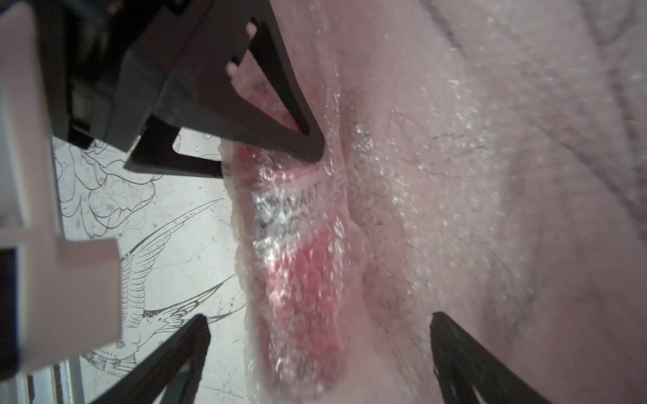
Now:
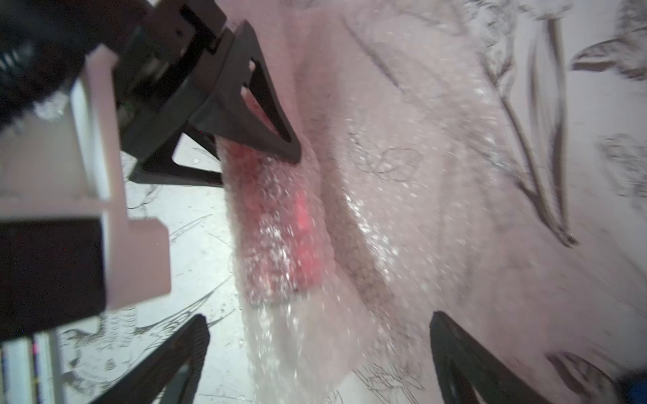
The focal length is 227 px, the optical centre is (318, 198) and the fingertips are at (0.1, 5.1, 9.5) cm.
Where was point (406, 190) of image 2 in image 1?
[459, 187]
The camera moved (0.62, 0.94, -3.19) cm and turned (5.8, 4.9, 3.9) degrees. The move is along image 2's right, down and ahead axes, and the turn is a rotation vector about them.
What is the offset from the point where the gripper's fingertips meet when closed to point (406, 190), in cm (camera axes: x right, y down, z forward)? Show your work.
In image 1: (459, 187)
Lens distortion: small
Corrected for the turn = (459, 187) rotated by (-5.8, -4.9, -3.9) degrees = (433, 202)
Disparity in x = 433 − 406 = 27 px
Pixels from centre = 433 − 318 = 115 px
Depth = (focal length × move right − pixels from centre × move ahead) / disparity = (227 × 0.62 − 115 × (-3.19)) / 27 = (140.74 − (-366.85)) / 27 = 507.59 / 27 = 18.8 cm
Right of the camera = (x − centre x) × depth / focal length = (406 − 318) × 18.8 / 227 = 7.3 cm
Down from the camera = (y − centre y) × depth / focal length = (190 − 198) × 18.8 / 227 = -0.7 cm
From the fingertips = (right, down, depth) − fingertips = (7.3, -0.7, 18.8) − (0.1, 5.1, 9.5) = (7.2, -5.8, 9.3) cm
Between the fingers? no
